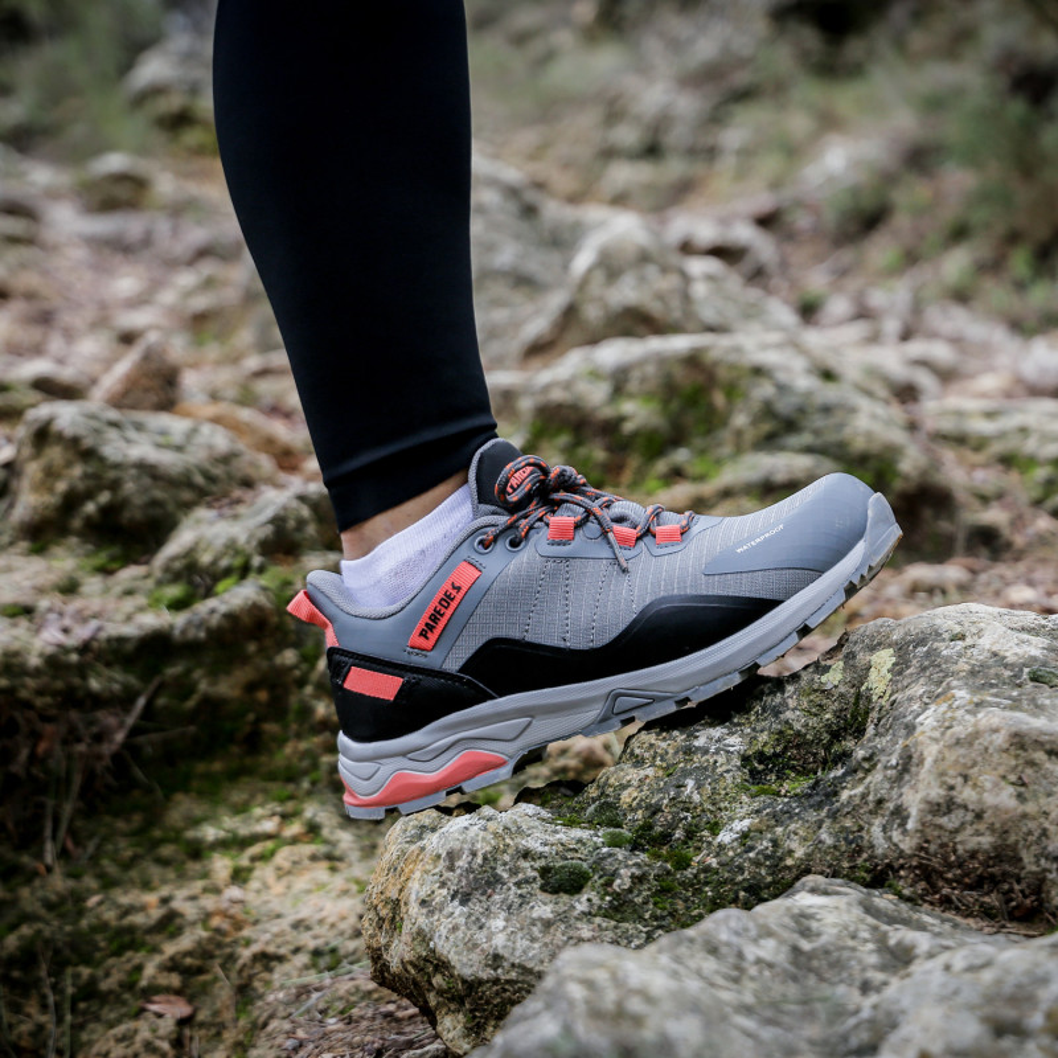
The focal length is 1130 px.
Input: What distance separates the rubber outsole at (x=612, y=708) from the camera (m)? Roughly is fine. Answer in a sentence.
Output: That's 0.53 m.
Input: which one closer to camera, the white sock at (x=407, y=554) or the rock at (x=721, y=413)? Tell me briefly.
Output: Closer: the white sock
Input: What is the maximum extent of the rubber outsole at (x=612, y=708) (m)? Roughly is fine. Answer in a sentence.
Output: I'd guess 0.29 m.
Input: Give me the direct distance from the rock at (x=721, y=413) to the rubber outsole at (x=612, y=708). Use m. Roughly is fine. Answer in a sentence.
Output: I get 0.43 m.
